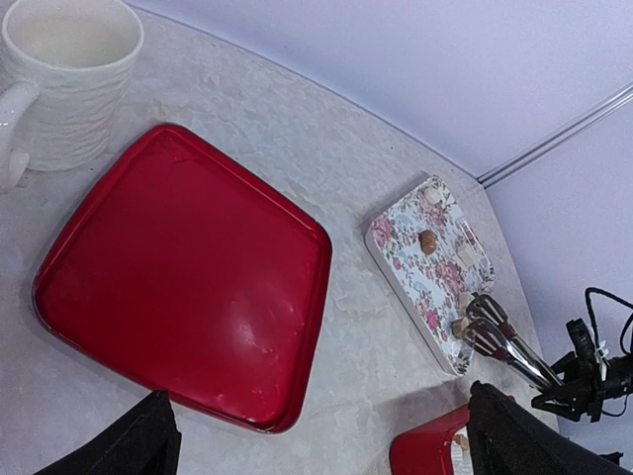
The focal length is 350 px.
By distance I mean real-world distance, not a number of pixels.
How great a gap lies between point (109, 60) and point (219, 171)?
128 mm

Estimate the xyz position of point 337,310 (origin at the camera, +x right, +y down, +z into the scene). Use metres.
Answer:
(0.018, 0.063, 0.301)

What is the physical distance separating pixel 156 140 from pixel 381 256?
0.809ft

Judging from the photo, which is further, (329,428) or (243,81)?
(243,81)

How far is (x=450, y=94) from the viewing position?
0.580 meters

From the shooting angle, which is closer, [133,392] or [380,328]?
[133,392]

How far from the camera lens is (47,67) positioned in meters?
0.118

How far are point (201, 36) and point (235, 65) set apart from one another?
0.187 ft

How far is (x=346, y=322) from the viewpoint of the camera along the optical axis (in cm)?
30.2

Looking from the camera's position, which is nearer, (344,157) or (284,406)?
(284,406)

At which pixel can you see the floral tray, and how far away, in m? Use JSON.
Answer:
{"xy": [406, 259], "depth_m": 0.406}

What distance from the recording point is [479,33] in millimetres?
453

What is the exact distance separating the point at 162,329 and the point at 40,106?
14.7 cm

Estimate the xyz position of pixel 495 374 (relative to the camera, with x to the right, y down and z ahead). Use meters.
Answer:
(0.269, 0.206, 0.455)

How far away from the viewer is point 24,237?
0.155 m

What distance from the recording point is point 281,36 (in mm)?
417

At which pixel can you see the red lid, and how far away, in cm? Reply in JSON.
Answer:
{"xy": [188, 272], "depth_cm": 22.3}

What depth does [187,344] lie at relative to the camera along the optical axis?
200 millimetres

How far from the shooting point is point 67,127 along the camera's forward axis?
0.156m
